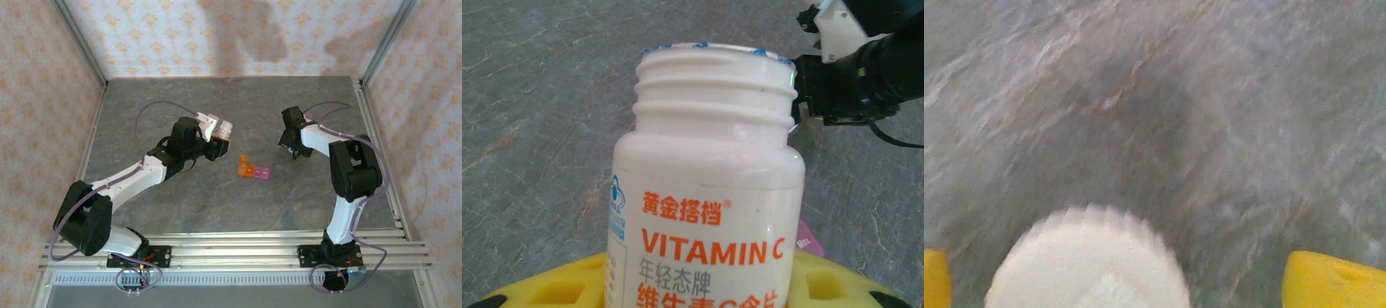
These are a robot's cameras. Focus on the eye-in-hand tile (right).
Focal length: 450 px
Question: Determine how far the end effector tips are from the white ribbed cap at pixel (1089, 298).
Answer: Approximately 0.9 centimetres

